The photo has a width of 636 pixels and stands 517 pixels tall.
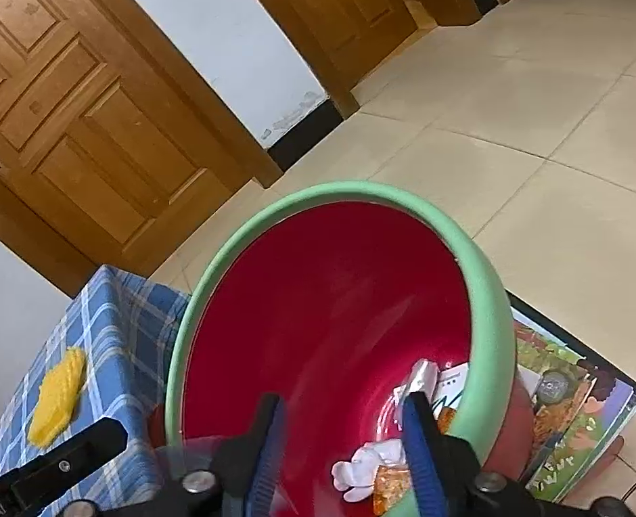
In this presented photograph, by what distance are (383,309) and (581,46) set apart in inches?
57.84

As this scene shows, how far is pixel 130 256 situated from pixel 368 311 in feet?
5.413

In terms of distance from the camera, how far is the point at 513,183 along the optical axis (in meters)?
0.945

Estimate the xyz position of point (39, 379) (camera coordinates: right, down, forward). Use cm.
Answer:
(-33.5, 13.4, 39.9)

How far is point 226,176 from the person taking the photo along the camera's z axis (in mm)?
1803

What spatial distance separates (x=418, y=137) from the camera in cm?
131.3

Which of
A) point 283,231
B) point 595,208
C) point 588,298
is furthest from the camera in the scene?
point 595,208

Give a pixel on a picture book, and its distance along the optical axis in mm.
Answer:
(577, 405), 321 mm

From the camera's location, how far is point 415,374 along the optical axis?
1.263ft

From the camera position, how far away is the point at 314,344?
37.8cm

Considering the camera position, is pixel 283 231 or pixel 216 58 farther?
pixel 216 58

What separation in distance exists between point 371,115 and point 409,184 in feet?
1.871

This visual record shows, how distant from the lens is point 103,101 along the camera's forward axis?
4.767 ft

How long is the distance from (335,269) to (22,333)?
1698 mm

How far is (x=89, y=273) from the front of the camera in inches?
63.47

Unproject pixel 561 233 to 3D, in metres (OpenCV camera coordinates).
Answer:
(0.511, -0.064, 0.771)

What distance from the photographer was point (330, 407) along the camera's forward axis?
405mm

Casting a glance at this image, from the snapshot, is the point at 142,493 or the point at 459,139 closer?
the point at 142,493
